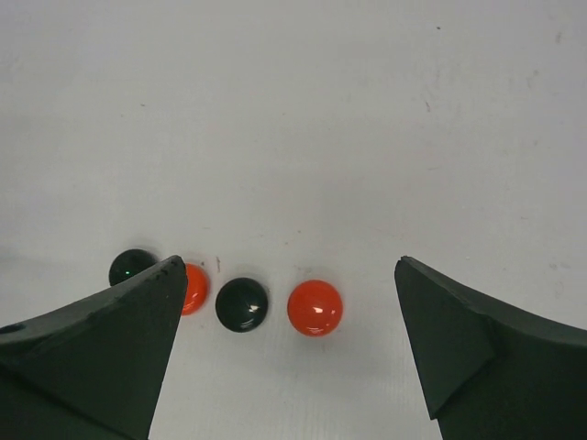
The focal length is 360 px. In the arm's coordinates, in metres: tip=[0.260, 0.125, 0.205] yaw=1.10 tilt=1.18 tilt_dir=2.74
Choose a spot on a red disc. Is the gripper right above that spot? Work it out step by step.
Red disc: at (315, 304)
Where the gripper would land: (324, 299)
Offset right in the image: about -0.009 m
Offset up in the image: about -0.005 m
Image right, in the arm's axes = (cos(yaw), sin(yaw)) = (cos(1.10), sin(1.10)) = (0.454, 0.891)
Image up, in the arm's axes = (-sin(yaw), cos(yaw)) = (-0.891, 0.454)
Move = offset right * image right + offset up * image up = -0.009 * (0.454, 0.891) + (-0.005) * (-0.891, 0.454) = (0.000, -0.010) m
Target = tip + move = (0.260, 0.125) + (0.000, -0.010) = (0.260, 0.115) m
Length of the move = sqrt(0.000^2 + (-0.010)^2) = 0.010 m
Lined up (within 0.02 m)? 0.010 < 0.02, so yes
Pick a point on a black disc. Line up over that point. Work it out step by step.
Black disc: at (241, 300)
Where the gripper would land: (324, 299)
Offset right in the image: about -0.074 m
Offset up in the image: about 0.000 m
Image right, in the arm's axes = (cos(yaw), sin(yaw)) = (cos(1.10), sin(1.10)) = (0.454, 0.891)
Image up, in the arm's axes = (-sin(yaw), cos(yaw)) = (-0.891, 0.454)
Move = offset right * image right + offset up * image up = -0.074 * (0.454, 0.891) + 0.000 * (-0.891, 0.454) = (-0.034, -0.066) m
Target = tip + move = (0.260, 0.125) + (-0.034, -0.066) = (0.226, 0.059) m
Length of the move = sqrt((-0.034)^2 + (-0.066)^2) = 0.074 m
Lined up to begin with (within 0.02 m)? 0.074 >= 0.02, so no
